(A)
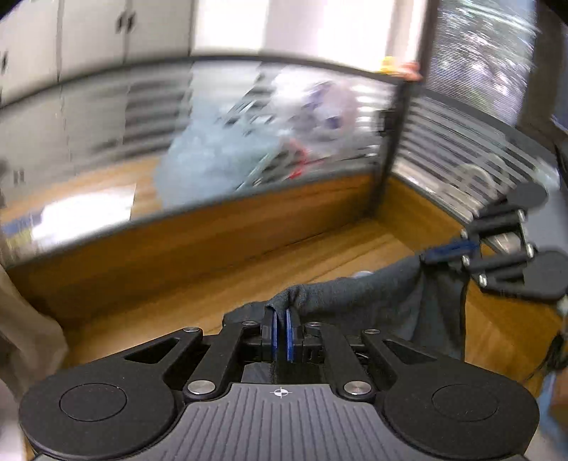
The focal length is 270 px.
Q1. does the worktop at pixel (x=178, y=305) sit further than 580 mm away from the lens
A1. Nope

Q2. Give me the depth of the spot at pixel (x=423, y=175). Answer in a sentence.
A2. That's 482 mm.

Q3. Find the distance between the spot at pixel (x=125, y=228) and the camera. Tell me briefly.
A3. Estimated at 314 mm.

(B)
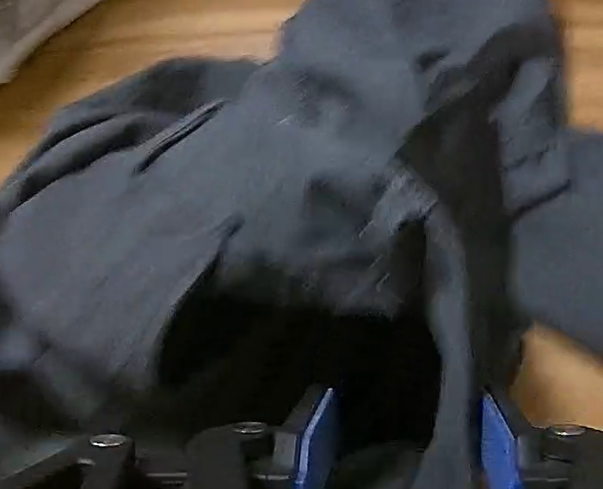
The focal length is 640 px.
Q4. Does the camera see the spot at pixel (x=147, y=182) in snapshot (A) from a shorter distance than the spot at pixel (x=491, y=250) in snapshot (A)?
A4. Yep

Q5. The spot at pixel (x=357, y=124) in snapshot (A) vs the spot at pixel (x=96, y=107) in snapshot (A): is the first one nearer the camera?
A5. Nope

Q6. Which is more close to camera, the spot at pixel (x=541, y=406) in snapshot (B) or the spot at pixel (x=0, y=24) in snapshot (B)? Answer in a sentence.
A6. The spot at pixel (x=541, y=406) in snapshot (B) is closer to the camera.

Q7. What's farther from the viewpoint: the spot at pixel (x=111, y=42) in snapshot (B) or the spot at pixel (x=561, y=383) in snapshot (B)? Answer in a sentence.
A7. The spot at pixel (x=111, y=42) in snapshot (B) sits farther back.

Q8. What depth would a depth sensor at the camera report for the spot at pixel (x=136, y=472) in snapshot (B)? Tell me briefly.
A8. Roughly 86 mm.

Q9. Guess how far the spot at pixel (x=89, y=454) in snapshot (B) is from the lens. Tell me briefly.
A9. About 86 mm.

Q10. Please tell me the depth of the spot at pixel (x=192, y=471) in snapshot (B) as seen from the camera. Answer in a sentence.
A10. The spot at pixel (x=192, y=471) in snapshot (B) sits about 84 mm away.

